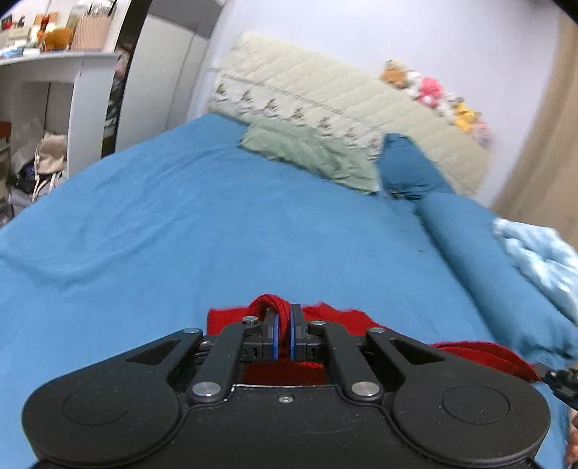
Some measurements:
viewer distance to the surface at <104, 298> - 30.1 centimetres
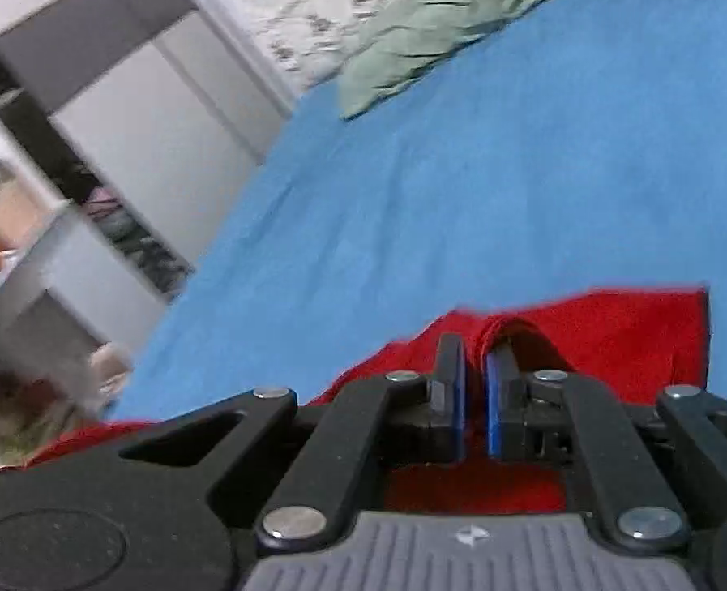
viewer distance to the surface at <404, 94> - 113.2 centimetres
